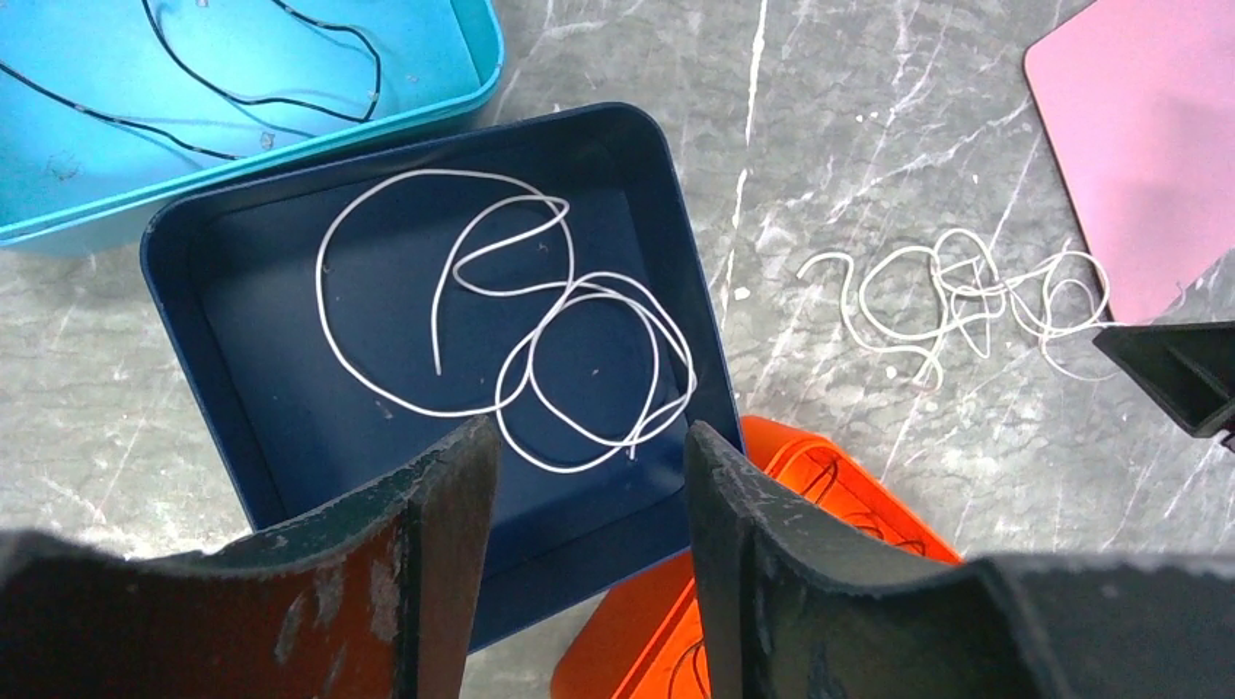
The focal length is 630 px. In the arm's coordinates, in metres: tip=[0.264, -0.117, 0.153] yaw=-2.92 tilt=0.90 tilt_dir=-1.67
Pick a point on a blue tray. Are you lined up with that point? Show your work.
Blue tray: pixel (88, 171)
Going straight down, the gripper lands at: (484, 376)
Offset right in the image ≈ -0.144 m
Offset up in the image ≈ 0.078 m
Image right, in the arm's axes = (cos(yaw), sin(yaw)) = (cos(-2.92), sin(-2.92)) = (-0.976, -0.220)
Image up, in the arm's axes = (-sin(yaw), cos(yaw)) = (0.220, -0.976)
Move = offset right × image right + offset up × image up = -0.144 × (-0.976, -0.220) + 0.078 × (0.220, -0.976) = (0.158, -0.044) m
New position = tip + move = (0.264, -0.117) + (0.158, -0.044) = (0.422, -0.161) m
Distance to move = √(0.158² + (-0.044)²) = 0.164 m
Lined up (within 0.02 m)? 0.164 ≥ 0.02, so no
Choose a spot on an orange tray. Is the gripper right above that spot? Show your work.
Orange tray: pixel (637, 656)
Going straight down, the gripper lands at: (484, 376)
Offset right in the image ≈ 0.057 m
Offset up in the image ≈ -0.119 m
Image right, in the arm's axes = (cos(yaw), sin(yaw)) = (cos(-2.92), sin(-2.92)) = (-0.976, -0.220)
Image up, in the arm's axes = (-sin(yaw), cos(yaw)) = (0.220, -0.976)
Move = offset right × image right + offset up × image up = 0.057 × (-0.976, -0.220) + (-0.119) × (0.220, -0.976) = (-0.082, 0.104) m
New position = tip + move = (0.264, -0.117) + (-0.082, 0.104) = (0.182, -0.013) m
Distance to move = √((-0.082)² + 0.104²) = 0.132 m
Lined up (within 0.02 m)? 0.132 ≥ 0.02, so no
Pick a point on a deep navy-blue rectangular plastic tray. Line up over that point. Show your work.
Deep navy-blue rectangular plastic tray: pixel (310, 436)
Going straight down, the gripper lands at: (484, 376)
Offset right in the image ≈ -0.072 m
Offset up in the image ≈ -0.024 m
Image right, in the arm's axes = (cos(yaw), sin(yaw)) = (cos(-2.92), sin(-2.92)) = (-0.976, -0.220)
Image up, in the arm's axes = (-sin(yaw), cos(yaw)) = (0.220, -0.976)
Move = offset right × image right + offset up × image up = -0.072 × (-0.976, -0.220) + (-0.024) × (0.220, -0.976) = (0.065, 0.039) m
New position = tip + move = (0.264, -0.117) + (0.065, 0.039) = (0.329, -0.078) m
Distance to move = √(0.065² + 0.039²) = 0.076 m
Lined up before the move (within 0.02 m)? 0.076 ≥ 0.02, so no
